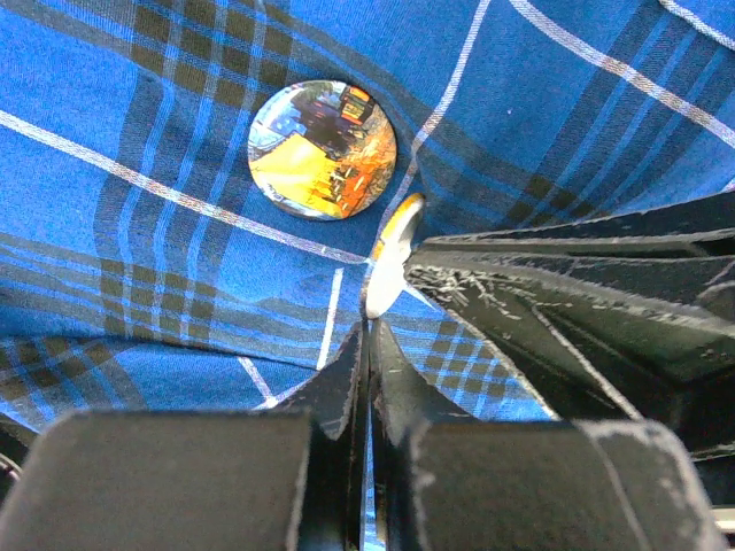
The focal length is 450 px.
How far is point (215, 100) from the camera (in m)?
0.12
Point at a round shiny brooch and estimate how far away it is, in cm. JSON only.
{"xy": [322, 149], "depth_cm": 13.1}
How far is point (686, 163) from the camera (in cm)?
14.7
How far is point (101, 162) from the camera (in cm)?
12.7
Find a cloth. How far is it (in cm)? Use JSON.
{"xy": [138, 253], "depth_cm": 14.2}
